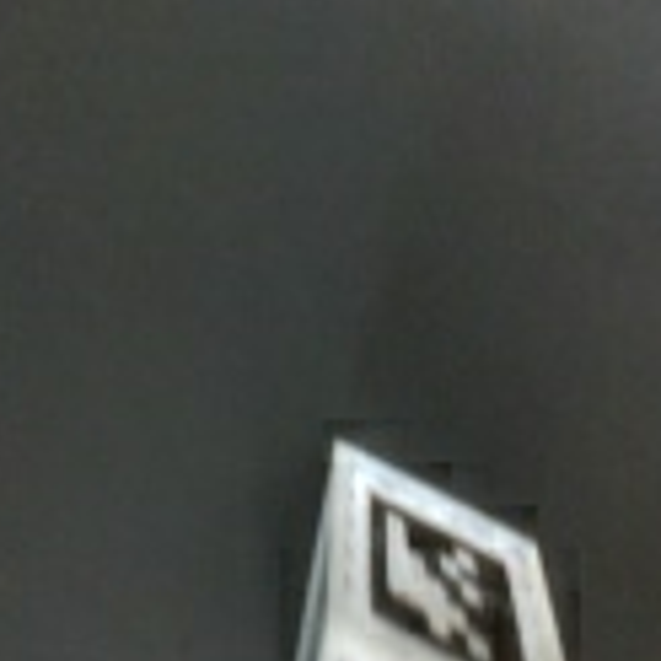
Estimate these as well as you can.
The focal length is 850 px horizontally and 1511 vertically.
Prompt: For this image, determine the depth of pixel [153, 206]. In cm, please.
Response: 11.9

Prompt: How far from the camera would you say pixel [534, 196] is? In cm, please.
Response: 11.6

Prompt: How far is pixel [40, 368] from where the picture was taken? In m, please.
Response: 0.124

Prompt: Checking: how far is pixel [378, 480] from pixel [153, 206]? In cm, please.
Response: 3.9

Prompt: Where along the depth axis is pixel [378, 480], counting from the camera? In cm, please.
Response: 12.0

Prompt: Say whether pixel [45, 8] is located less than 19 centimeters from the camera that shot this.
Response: Yes

